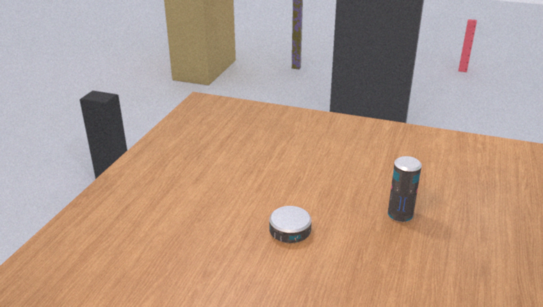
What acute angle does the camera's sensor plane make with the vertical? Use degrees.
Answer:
31°
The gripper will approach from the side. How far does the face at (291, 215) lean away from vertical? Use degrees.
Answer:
90°
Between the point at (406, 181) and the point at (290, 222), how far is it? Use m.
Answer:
0.24 meters
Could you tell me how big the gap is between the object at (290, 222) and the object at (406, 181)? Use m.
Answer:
0.17 meters
